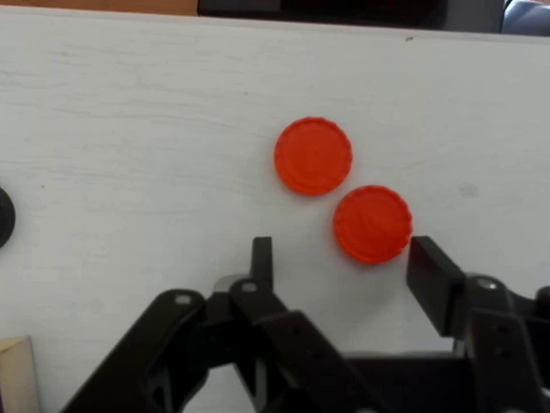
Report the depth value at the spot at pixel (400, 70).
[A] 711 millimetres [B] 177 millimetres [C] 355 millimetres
[B]
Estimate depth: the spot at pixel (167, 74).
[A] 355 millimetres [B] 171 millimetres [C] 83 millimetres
[B]
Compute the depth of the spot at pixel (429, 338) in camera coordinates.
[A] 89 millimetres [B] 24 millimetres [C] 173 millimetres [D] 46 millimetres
[C]
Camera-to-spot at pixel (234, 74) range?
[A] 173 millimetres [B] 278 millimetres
[A]
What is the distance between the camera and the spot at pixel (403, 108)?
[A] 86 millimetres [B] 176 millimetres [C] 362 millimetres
[B]
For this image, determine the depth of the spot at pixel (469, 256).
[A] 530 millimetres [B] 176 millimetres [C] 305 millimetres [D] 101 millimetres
[B]
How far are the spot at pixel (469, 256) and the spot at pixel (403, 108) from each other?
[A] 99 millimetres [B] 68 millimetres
[B]
